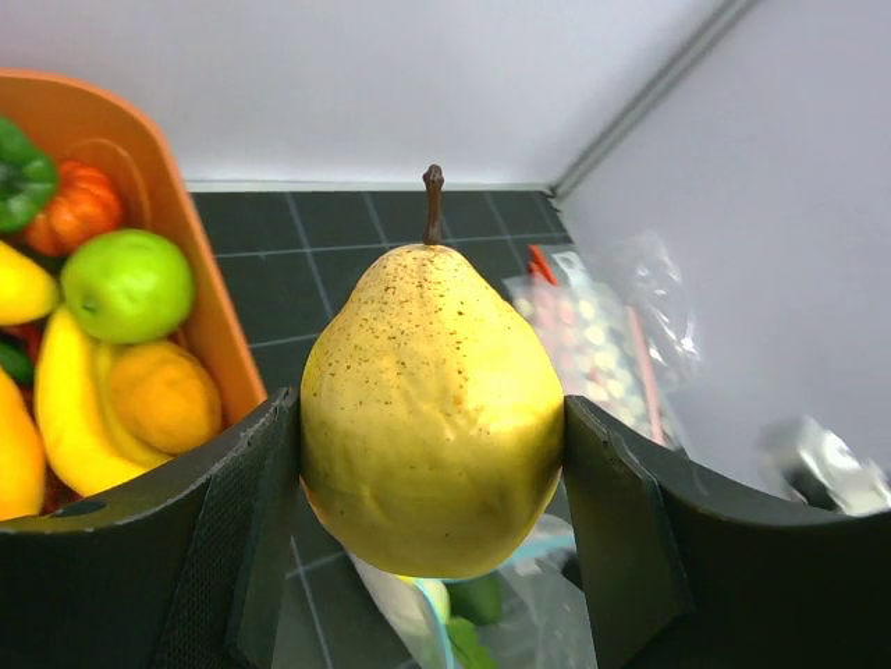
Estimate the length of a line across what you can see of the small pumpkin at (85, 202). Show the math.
Physical size: about 7.4 cm
Opposite edges: (55, 255), (103, 173)
Apparent size = sqrt((103 - 55)^2 + (255 - 173)^2) = 95 px
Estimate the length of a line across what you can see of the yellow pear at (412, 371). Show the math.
Physical size: about 6.4 cm
Opposite edges: (332, 319), (558, 467)
Apparent size = sqrt((558 - 332)^2 + (467 - 319)^2) = 270 px
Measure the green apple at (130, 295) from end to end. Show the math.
Physical size: about 7.6 cm
Opposite edges: (114, 231), (142, 342)
Apparent size = sqrt((142 - 114)^2 + (342 - 231)^2) = 114 px
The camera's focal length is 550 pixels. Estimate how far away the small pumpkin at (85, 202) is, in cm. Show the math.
Depth = focal length * physical size / apparent size = 550 * 7.4 / 95 = 42.8 cm
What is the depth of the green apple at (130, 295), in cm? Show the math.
Depth = focal length * physical size / apparent size = 550 * 7.6 / 114 = 36.7 cm
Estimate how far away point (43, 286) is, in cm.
36.4
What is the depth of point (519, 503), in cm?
11.7
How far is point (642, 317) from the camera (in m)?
0.84
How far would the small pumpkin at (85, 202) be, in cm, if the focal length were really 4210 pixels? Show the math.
Depth = focal length * physical size / apparent size = 4210 * 7.4 / 95 = 327.9 cm
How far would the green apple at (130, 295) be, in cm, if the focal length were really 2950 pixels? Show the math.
Depth = focal length * physical size / apparent size = 2950 * 7.6 / 114 = 196.7 cm
